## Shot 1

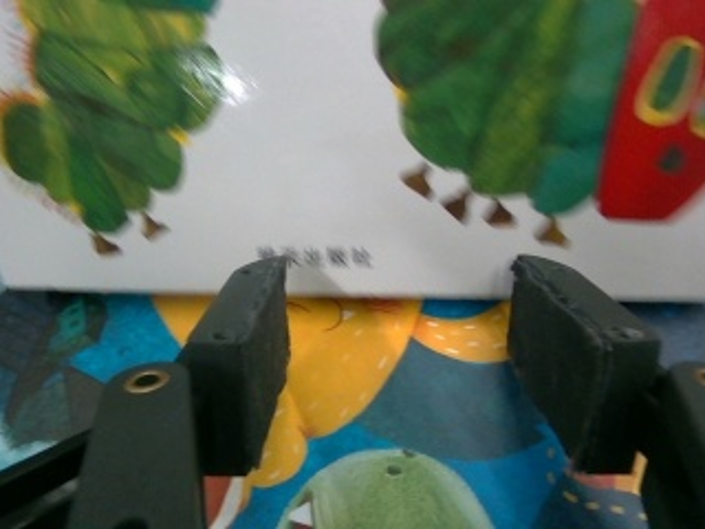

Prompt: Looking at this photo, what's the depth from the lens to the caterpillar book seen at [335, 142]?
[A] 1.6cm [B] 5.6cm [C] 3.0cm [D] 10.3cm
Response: [D] 10.3cm

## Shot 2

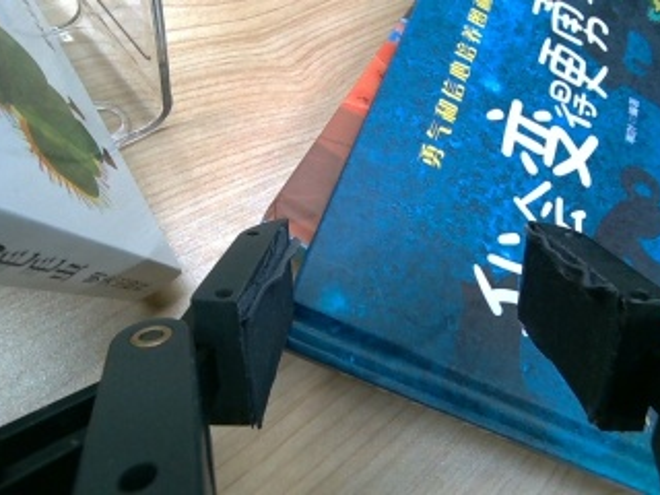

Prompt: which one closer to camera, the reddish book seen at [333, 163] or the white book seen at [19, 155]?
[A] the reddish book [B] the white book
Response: [B] the white book

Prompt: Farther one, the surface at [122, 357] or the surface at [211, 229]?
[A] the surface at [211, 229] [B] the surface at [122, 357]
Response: [A] the surface at [211, 229]

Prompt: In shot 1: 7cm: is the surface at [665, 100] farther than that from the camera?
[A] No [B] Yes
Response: [B] Yes

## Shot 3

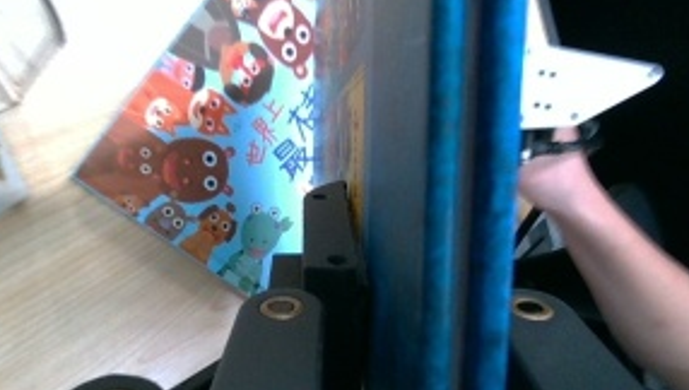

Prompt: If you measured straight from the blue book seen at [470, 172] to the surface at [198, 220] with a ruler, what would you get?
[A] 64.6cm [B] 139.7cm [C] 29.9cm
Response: [C] 29.9cm

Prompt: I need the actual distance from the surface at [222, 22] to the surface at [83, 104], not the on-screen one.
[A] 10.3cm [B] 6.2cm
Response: [A] 10.3cm

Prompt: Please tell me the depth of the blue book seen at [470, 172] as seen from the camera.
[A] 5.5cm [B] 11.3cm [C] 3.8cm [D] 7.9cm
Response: [A] 5.5cm

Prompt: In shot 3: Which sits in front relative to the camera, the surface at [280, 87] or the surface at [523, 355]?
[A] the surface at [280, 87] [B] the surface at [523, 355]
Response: [B] the surface at [523, 355]

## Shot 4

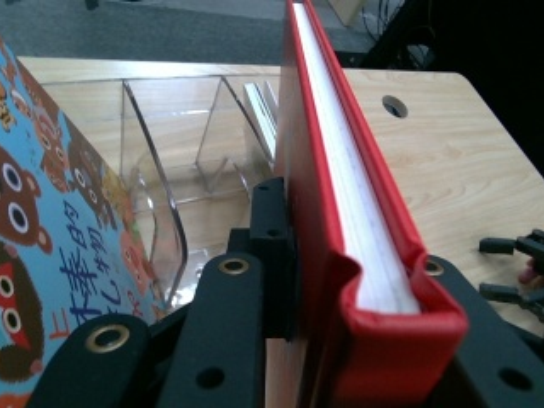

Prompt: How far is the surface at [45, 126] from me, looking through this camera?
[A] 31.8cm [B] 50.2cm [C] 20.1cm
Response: [C] 20.1cm

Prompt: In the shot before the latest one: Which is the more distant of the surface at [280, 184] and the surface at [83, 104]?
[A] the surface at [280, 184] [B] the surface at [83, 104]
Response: [A] the surface at [280, 184]

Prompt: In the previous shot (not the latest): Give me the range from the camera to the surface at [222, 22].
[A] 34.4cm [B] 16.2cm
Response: [A] 34.4cm

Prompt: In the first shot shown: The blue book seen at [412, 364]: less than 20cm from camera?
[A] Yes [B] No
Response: [A] Yes

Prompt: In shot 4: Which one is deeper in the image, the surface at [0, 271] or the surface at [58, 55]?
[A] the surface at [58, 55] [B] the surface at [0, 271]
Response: [A] the surface at [58, 55]

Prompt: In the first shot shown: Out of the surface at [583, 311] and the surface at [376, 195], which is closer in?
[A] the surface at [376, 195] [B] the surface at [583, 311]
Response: [B] the surface at [583, 311]

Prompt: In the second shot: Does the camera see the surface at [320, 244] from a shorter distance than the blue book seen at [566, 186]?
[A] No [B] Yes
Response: [B] Yes

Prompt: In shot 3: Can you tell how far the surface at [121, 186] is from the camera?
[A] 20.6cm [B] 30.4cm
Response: [B] 30.4cm

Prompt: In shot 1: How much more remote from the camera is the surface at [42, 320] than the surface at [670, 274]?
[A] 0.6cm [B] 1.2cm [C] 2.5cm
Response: [C] 2.5cm

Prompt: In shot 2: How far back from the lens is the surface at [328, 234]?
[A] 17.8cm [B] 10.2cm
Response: [B] 10.2cm

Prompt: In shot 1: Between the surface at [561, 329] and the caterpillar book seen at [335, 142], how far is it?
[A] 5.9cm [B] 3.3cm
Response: [A] 5.9cm

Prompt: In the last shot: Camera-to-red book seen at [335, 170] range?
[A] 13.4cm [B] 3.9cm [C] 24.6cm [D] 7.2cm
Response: [D] 7.2cm

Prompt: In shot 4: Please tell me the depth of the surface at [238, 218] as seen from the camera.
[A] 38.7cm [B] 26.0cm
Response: [A] 38.7cm

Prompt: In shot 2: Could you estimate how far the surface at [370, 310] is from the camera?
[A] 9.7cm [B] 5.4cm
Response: [A] 9.7cm

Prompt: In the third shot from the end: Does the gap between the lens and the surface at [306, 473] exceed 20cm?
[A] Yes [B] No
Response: [B] No

